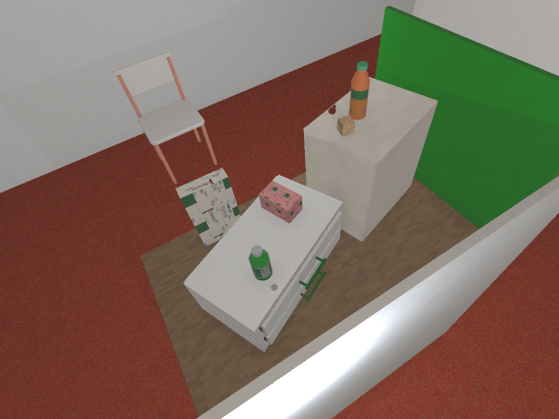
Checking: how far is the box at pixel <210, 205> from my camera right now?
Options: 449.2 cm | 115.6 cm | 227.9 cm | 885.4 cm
115.6 cm
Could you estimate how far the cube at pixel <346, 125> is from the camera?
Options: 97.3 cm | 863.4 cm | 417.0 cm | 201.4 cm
97.3 cm
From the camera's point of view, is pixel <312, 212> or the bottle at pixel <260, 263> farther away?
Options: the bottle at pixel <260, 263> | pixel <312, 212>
pixel <312, 212>
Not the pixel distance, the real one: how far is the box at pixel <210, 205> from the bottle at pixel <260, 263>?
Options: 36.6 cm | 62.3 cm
36.6 cm
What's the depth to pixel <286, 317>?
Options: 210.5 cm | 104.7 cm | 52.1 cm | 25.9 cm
104.7 cm
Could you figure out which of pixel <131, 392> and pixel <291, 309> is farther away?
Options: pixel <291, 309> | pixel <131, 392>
pixel <131, 392>
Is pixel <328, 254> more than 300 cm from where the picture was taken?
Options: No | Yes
No
